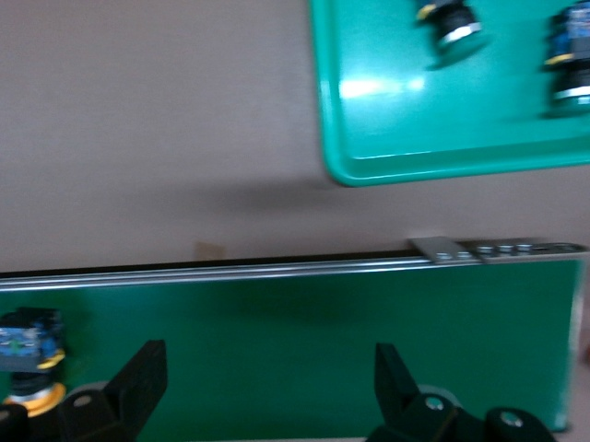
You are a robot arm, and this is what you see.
**I want to know how far the point at [232, 145] is from the camera. Answer in m. A rough figure will do. Just the number.**
0.32

**Depth of the button at [28, 364] from the viewer in m? A rough figure will do. Just the number.**
0.28

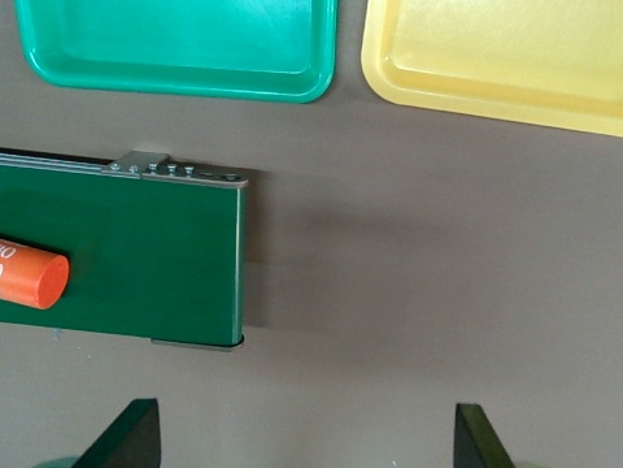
**I want to know how far the yellow tray at [536, 24] is from the camera. Answer in m. A rough figure will do. Just the number.**
0.39

**Depth of the point at [534, 268] from the viewer in m? A rough figure will do. Just the number.**
0.47

